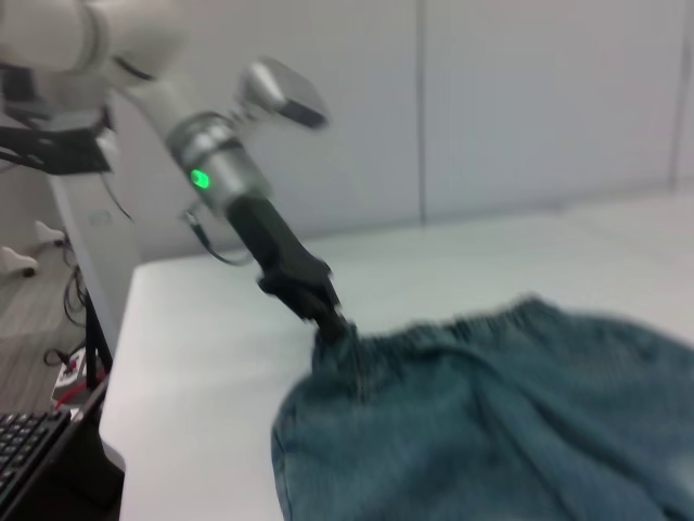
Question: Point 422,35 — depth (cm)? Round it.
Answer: 84 cm

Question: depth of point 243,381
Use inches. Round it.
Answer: 23 in

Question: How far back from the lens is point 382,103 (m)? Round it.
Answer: 0.88 m

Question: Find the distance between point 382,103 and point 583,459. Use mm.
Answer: 574 mm

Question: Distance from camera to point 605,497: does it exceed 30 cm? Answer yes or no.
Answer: Yes

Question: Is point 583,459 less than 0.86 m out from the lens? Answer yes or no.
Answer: Yes

